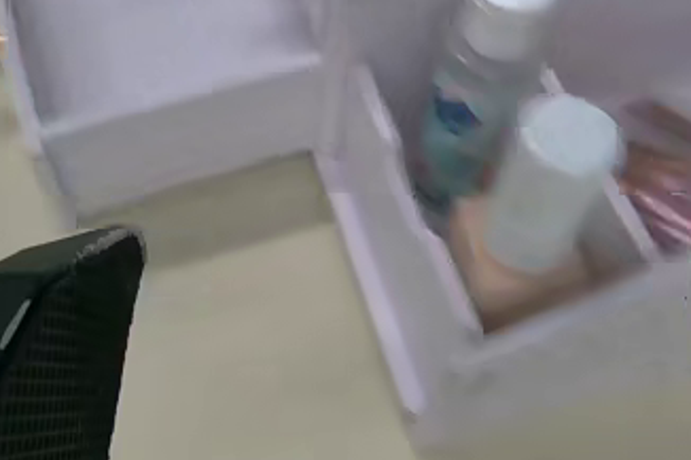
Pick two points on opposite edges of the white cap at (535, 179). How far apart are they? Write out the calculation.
True size ≈ 2.4 cm
Endpoints: (501, 167), (594, 202)
Apparent size = √((594 - 501)² + (202 - 167)²) = 99 px
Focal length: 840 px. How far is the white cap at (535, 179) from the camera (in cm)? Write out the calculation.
Distance from the camera = focal length × true size / apparent size = 840 × 2.4 / 99 = 20.4 cm
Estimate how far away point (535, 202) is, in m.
0.196
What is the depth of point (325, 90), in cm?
28.3
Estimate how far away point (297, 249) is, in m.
0.299
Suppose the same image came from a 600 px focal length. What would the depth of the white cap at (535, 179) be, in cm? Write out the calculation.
Distance from the camera = focal length × true size / apparent size = 600 × 2.4 / 99 = 14.5 cm
